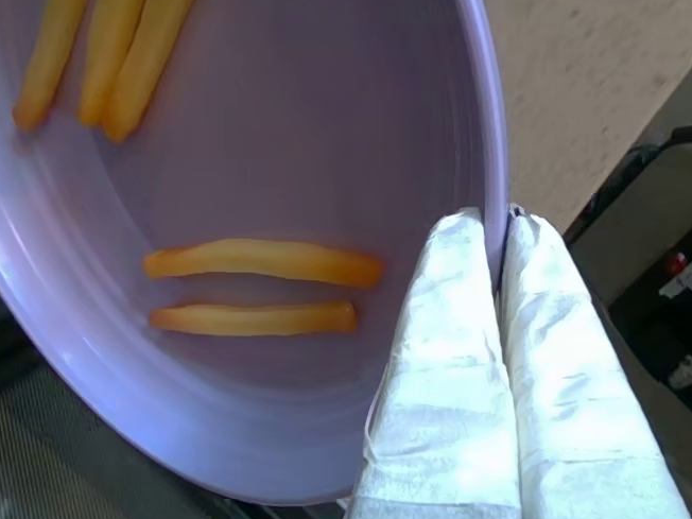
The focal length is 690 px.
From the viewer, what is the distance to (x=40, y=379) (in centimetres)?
42.9

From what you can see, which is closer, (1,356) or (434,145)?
(434,145)

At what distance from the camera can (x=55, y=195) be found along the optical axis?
226mm

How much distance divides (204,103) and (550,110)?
0.15 metres

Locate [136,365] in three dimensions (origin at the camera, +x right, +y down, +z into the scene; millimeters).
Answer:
(-63, 33, 217)

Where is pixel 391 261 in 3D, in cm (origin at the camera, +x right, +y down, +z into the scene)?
(1.2, 0.1, 16.7)

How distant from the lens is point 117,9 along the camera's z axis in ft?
0.61

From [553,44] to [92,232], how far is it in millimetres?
187

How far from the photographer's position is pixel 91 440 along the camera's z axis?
423 mm

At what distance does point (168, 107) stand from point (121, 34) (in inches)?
0.88

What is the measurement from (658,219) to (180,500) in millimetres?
707

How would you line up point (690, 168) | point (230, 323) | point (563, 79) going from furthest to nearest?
point (690, 168)
point (563, 79)
point (230, 323)

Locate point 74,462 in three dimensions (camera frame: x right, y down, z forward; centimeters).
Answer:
(-15.6, 11.8, 41.3)

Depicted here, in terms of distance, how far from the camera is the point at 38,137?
0.22m

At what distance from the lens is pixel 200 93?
193 mm

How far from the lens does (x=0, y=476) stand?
396 mm

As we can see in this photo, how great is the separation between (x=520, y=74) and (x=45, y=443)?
33.4cm

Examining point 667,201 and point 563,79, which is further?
point 667,201

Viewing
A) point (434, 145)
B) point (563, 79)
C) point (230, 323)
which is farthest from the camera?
point (563, 79)

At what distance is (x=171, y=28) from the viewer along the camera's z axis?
0.19 meters

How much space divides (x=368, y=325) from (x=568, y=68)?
0.16 metres

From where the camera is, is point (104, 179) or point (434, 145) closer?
point (434, 145)

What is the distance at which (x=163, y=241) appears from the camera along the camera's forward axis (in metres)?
0.22
